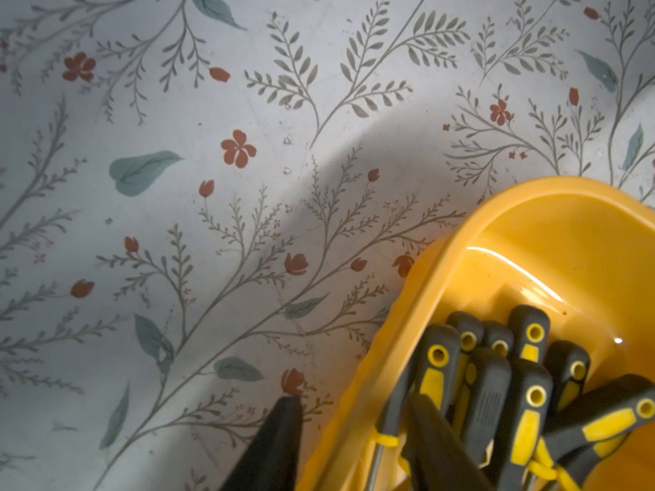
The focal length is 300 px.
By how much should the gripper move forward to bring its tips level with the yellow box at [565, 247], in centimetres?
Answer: 4.9
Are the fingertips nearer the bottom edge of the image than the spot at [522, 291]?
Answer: yes
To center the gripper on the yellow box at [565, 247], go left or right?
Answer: right
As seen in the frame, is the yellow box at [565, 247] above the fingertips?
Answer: yes
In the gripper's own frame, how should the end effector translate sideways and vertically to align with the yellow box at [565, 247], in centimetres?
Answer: 9.1 right, then 2.9 up
